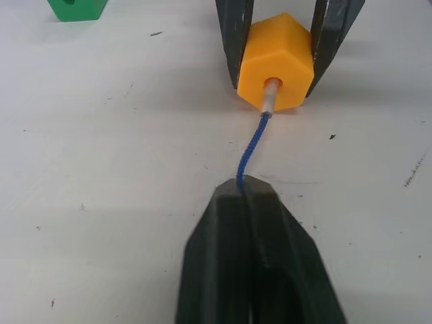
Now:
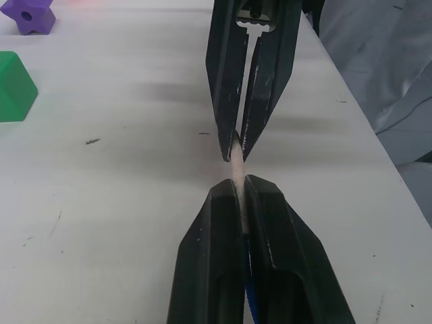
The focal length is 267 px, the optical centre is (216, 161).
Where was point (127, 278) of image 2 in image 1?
[189, 127]
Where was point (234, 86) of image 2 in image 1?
moved
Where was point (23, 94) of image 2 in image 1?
out of view
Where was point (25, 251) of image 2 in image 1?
[107, 109]
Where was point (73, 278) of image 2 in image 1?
[145, 126]
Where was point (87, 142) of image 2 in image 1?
[151, 34]
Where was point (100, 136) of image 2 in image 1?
[162, 29]
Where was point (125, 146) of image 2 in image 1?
[184, 37]
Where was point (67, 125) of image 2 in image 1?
[133, 24]
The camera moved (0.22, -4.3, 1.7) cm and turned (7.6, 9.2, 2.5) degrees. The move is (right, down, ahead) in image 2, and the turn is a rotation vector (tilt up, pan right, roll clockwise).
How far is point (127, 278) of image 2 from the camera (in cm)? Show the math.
Same point in image 1: (189, 127)
Lens distortion: small
Corrected for the turn = (189, 127) rotated by (-7.6, -9.2, -2.5) degrees = (144, 164)
Disparity in y = 164 − 278 = -114 px
Pixels from centre = 164 − 161 = 3 px
Depth = (focal length × move down − pixels from centre × move ahead) ÷ disparity = (267 × (-4.3) − 3 × 1.7) ÷ (-114) = (-1148.1 − 5.1) ÷ (-114) = -1153.2 ÷ (-114) = 10.1 cm
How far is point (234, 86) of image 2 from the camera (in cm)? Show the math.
Same point in image 1: it moved, so can't triangulate
Depth ≈ 10.1 cm
